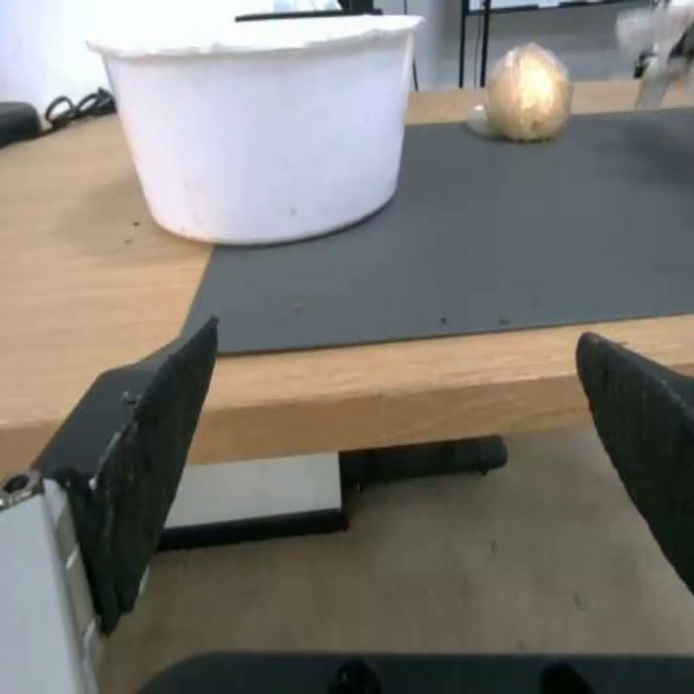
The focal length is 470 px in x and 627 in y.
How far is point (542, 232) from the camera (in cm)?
31.5
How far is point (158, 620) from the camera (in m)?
1.03
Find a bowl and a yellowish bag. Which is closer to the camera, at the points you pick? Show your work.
Bowl: pixel (263, 124), depth: about 26.3 cm
Yellowish bag: pixel (528, 92), depth: about 45.6 cm
Depths: 26.3 < 45.6
Answer: bowl
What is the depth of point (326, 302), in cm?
25.6
